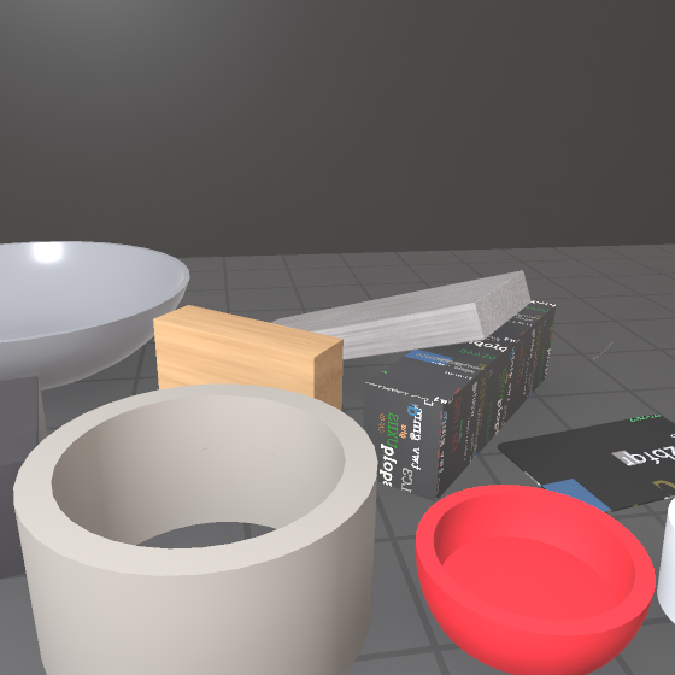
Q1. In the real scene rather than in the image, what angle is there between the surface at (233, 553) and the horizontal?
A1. 0°.

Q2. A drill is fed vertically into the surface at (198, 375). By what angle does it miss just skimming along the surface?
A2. 0°.

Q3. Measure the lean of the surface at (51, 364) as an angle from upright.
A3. 36°.

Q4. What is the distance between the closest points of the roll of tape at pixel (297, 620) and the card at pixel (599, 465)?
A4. 0.08 meters.

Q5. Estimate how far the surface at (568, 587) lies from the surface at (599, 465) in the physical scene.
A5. 0.08 meters.

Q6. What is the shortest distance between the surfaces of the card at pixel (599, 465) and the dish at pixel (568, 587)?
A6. 0.02 meters.

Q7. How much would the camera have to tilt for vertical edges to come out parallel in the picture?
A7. 21°.

